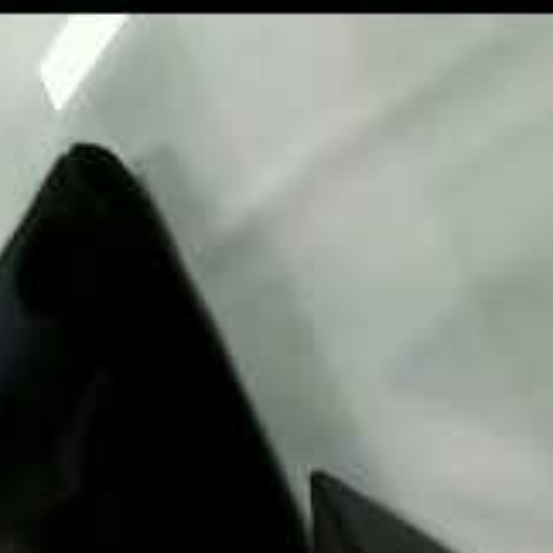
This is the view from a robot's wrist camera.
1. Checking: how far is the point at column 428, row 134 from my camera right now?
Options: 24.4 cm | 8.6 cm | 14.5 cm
14.5 cm
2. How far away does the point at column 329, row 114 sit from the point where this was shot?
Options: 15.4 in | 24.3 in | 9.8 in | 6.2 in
6.2 in
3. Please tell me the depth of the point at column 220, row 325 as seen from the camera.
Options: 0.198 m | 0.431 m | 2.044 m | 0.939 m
0.198 m
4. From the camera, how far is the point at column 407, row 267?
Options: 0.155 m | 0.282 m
0.155 m
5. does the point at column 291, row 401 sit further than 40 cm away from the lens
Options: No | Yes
No
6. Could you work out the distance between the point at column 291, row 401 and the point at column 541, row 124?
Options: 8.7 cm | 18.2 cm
8.7 cm
